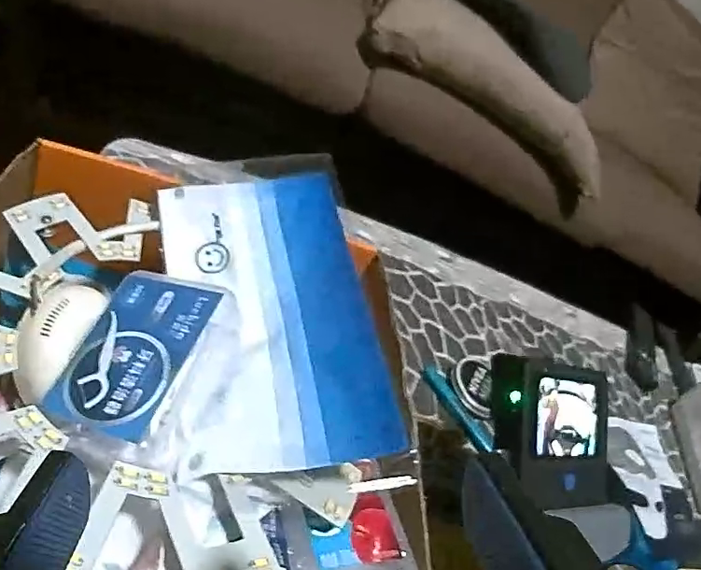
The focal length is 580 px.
**Question:** Point (x=573, y=262) closer than 300 cm to the lens?
**Answer:** Yep

**Question:** which is nearer, point (x=501, y=78) or point (x=675, y=489)
**Answer:** Between point (x=501, y=78) and point (x=675, y=489), the one more in the foreground is point (x=675, y=489).

**Question:** How big is the depth gap between point (x=465, y=213) and point (x=160, y=541)? Roughly is fine.
**Answer:** The camera's distance to point (x=465, y=213) is greater than its distance to point (x=160, y=541) by 97 cm.

